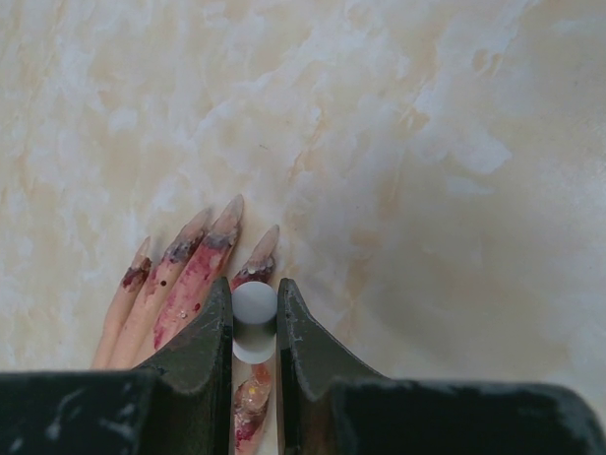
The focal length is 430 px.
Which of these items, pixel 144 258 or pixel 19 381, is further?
pixel 144 258

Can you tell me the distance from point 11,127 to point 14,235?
81 millimetres

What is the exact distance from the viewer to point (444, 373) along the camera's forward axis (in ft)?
0.486

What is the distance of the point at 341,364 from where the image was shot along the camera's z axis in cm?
7.9

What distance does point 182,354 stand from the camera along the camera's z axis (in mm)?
82

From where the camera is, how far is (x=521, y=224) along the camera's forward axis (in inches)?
5.45

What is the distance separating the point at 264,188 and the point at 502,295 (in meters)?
0.101

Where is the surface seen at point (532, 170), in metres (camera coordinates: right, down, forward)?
(0.071, -0.018, 0.137)

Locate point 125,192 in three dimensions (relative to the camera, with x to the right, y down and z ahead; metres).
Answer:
(-0.100, -0.020, 0.232)

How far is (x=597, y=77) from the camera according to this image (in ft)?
0.426

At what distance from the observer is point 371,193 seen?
162 mm

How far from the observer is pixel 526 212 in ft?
0.452

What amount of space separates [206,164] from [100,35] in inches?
4.78

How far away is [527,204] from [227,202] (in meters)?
0.120

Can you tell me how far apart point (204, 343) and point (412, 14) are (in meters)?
0.136

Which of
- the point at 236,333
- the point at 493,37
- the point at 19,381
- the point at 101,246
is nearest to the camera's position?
the point at 19,381

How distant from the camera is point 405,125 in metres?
0.157

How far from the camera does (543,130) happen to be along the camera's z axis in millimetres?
136

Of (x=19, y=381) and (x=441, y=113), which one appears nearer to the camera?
(x=19, y=381)

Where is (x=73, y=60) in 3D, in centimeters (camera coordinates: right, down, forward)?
(-14.7, -10.6, 26.0)

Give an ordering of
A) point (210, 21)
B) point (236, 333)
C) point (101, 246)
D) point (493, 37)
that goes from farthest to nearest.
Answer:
point (101, 246) > point (210, 21) > point (493, 37) > point (236, 333)

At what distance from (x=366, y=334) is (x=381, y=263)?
0.027 metres
